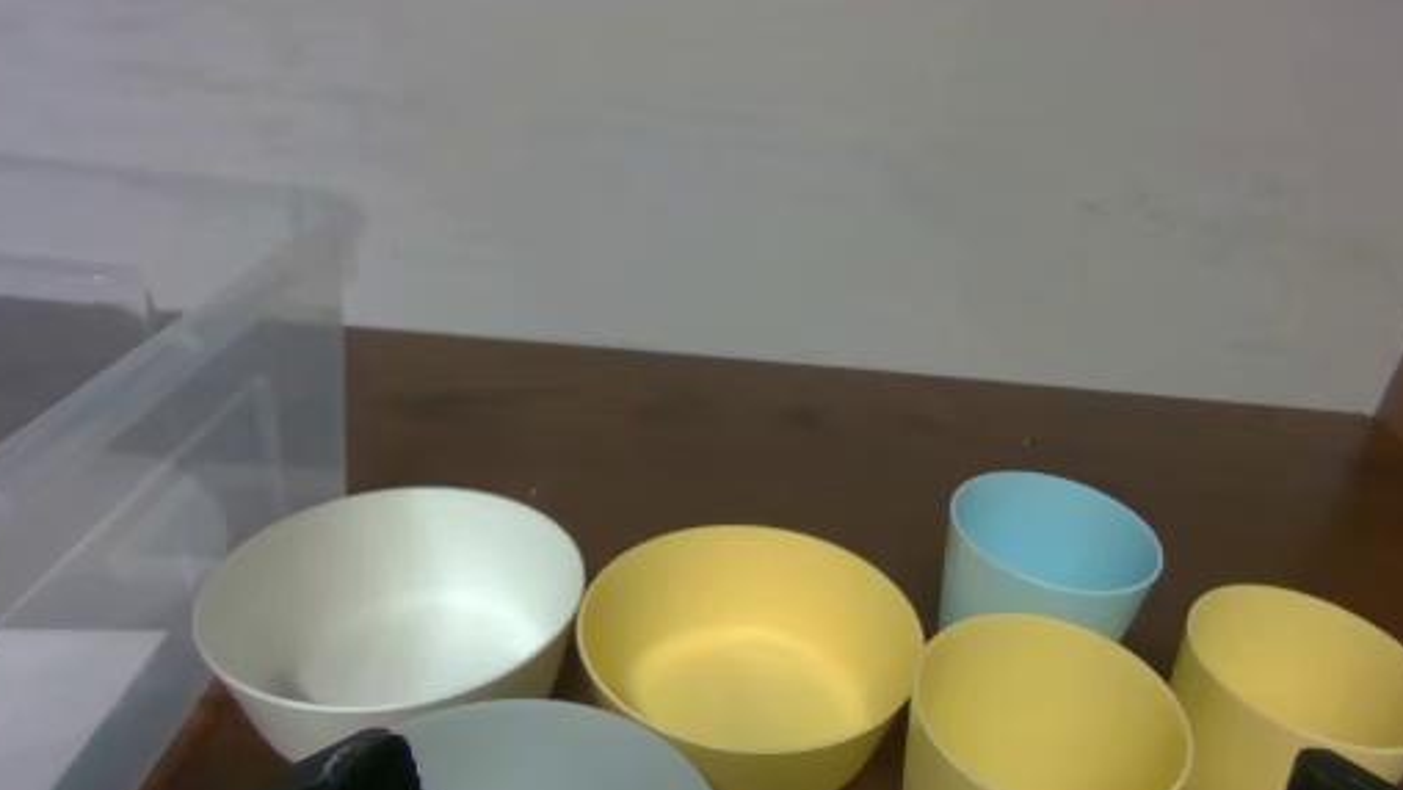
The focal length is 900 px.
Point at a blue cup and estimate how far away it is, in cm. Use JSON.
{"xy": [1056, 551], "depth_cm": 35.3}
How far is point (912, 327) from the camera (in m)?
0.607
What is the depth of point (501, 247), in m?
0.555
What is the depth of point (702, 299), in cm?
58.5
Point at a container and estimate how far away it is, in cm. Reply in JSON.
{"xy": [147, 280], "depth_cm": 35.5}
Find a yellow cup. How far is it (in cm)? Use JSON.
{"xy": [1050, 727], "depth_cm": 28.0}
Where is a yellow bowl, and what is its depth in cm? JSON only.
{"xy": [749, 633], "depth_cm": 36.7}
